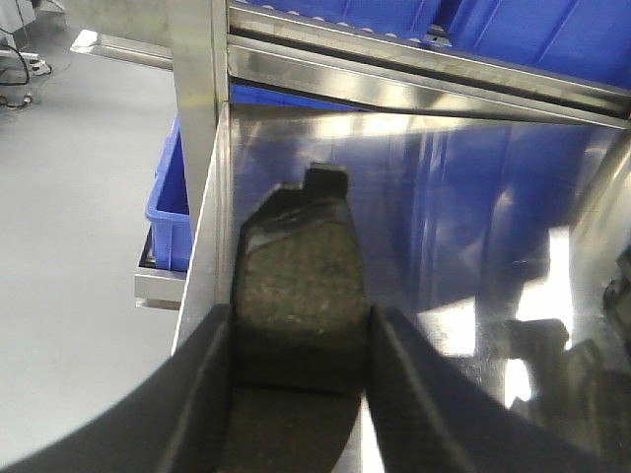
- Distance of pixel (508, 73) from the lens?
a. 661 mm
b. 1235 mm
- a
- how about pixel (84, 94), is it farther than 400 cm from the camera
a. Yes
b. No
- b
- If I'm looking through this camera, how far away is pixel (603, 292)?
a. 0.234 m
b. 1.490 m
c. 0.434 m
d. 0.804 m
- c
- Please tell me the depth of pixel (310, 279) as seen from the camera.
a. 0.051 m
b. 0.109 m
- b
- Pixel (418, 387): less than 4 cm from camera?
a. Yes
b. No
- b
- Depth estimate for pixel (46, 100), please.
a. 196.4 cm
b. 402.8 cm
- a
